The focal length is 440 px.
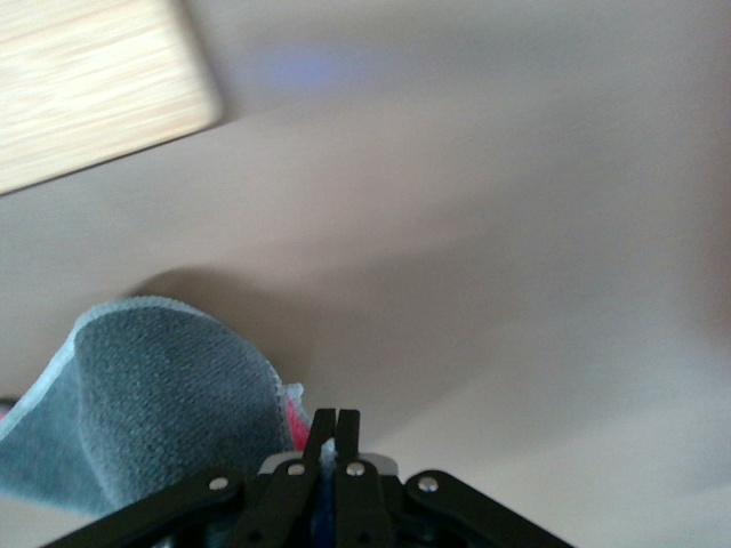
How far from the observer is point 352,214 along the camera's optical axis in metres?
0.18

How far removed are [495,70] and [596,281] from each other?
0.370 ft

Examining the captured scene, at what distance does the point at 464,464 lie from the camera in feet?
0.86

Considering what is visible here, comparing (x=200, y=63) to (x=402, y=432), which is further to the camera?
(x=402, y=432)

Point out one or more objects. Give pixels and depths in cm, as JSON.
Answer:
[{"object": "board", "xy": [97, 86], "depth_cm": 13.7}, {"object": "grey cloth", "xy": [149, 400], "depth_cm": 15.0}]

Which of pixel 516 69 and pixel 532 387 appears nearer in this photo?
pixel 516 69

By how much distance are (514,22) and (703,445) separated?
0.29 meters

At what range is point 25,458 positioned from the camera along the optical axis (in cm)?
18.6

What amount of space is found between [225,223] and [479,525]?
0.450ft

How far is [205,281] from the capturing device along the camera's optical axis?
187 mm

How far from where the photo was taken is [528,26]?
15.7 cm

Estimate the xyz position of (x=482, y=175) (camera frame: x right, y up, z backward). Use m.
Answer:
(0.047, 0.041, -0.180)

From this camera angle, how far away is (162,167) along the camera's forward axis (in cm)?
16.3

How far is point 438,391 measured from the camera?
232 mm

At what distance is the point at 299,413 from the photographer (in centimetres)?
16.9

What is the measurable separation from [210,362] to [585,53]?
181 mm

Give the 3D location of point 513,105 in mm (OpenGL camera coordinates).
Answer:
(56, 66, -169)

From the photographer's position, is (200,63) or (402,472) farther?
(402,472)
